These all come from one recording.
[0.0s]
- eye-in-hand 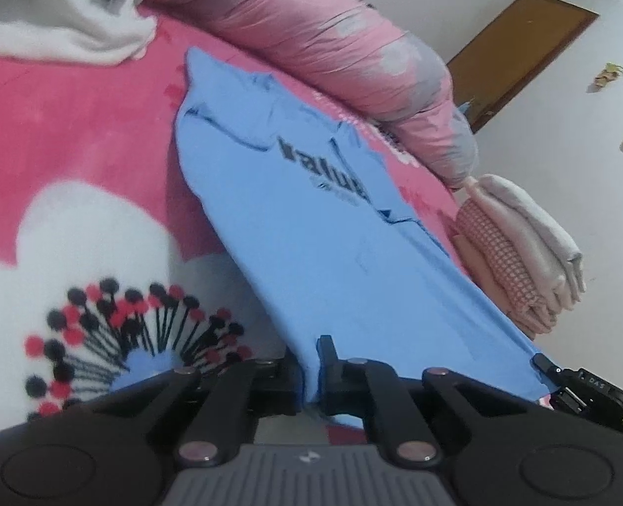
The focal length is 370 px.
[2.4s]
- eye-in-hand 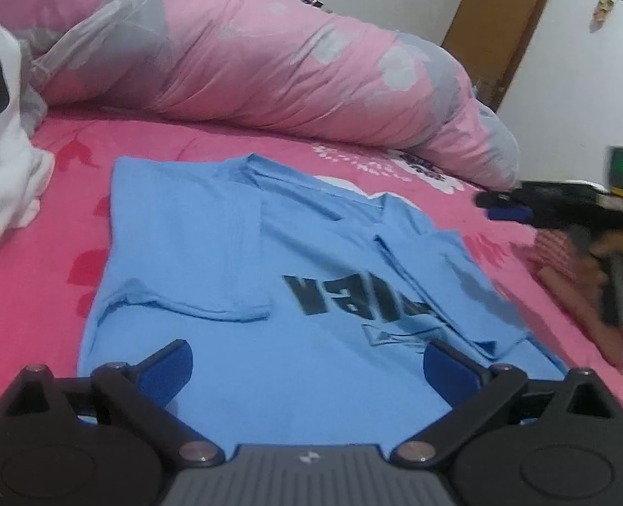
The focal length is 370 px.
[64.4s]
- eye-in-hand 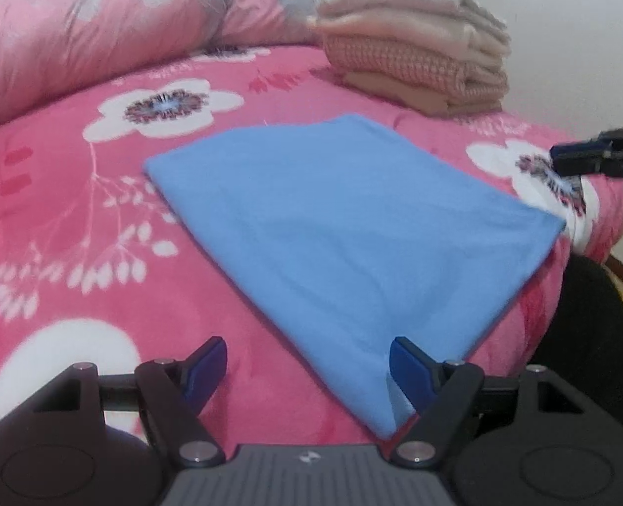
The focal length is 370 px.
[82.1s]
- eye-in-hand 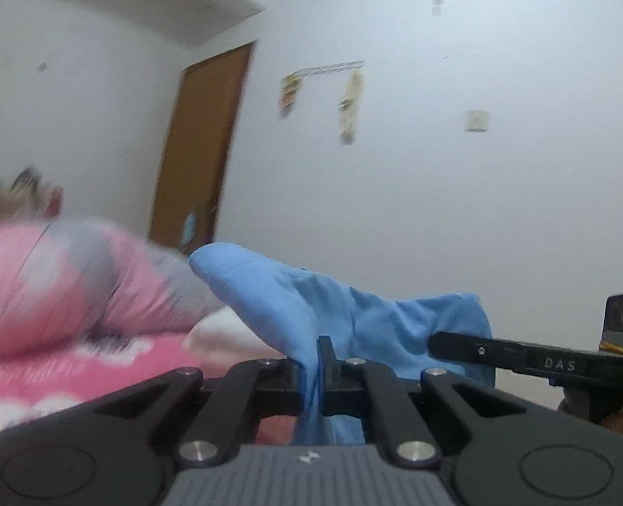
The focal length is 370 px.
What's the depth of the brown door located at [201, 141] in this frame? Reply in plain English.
Measured from the camera, the brown door located at [201, 141] is 239.9 cm away.
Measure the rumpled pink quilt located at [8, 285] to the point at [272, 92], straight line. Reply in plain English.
From the rumpled pink quilt located at [8, 285] to the point at [272, 92] it is 186.6 cm.
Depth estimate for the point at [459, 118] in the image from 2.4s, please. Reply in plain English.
The depth of the point at [459, 118] in the image from 2.4s is 79.6 cm.
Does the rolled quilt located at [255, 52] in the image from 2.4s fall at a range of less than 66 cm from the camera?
Yes
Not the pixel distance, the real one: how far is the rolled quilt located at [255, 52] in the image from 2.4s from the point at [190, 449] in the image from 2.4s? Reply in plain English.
The vector from the rolled quilt located at [255, 52] in the image from 2.4s to the point at [190, 449] in the image from 2.4s has a length of 51.0 cm.
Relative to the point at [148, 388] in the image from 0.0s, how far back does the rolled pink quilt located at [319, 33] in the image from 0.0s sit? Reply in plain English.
From the viewpoint, the rolled pink quilt located at [319, 33] in the image from 0.0s is farther than the point at [148, 388] in the image from 0.0s by approximately 57.7 cm.
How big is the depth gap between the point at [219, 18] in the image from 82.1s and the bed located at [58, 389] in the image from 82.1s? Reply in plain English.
The point at [219, 18] in the image from 82.1s is farther from the camera than the bed located at [58, 389] in the image from 82.1s by 201.5 cm.
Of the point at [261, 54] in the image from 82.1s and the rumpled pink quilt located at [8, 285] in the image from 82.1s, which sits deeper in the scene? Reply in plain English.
Given the point at [261, 54] in the image from 82.1s and the rumpled pink quilt located at [8, 285] in the image from 82.1s, the farther one from the lens is the point at [261, 54] in the image from 82.1s.
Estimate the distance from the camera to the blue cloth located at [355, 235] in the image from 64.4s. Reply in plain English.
The blue cloth located at [355, 235] in the image from 64.4s appears at a camera distance of 24.2 cm.
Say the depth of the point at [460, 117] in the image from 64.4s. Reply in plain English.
The distance from the camera to the point at [460, 117] in the image from 64.4s comes out to 54.9 cm.
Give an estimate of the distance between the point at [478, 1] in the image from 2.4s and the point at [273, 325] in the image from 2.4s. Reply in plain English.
In the real scene, the point at [478, 1] in the image from 2.4s and the point at [273, 325] in the image from 2.4s are separated by 281.3 cm, point to point.
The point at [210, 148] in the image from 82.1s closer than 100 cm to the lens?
No
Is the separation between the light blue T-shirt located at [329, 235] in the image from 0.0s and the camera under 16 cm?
No
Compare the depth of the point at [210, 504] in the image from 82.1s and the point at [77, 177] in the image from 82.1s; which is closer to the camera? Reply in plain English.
Measured from the camera, the closer of the point at [210, 504] in the image from 82.1s and the point at [77, 177] in the image from 82.1s is the point at [210, 504] in the image from 82.1s.
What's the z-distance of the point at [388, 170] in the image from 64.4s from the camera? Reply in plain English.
The estimated depth of the point at [388, 170] in the image from 64.4s from the camera is 31.7 cm.
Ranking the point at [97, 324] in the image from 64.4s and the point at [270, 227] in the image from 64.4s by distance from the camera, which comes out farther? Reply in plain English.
Of the point at [97, 324] in the image from 64.4s and the point at [270, 227] in the image from 64.4s, the more remote from the camera is the point at [270, 227] in the image from 64.4s.
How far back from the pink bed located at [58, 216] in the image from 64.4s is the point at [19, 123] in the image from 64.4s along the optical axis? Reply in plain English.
Compared with the pink bed located at [58, 216] in the image from 64.4s, the point at [19, 123] in the image from 64.4s is farther from the lens by 18.4 cm.
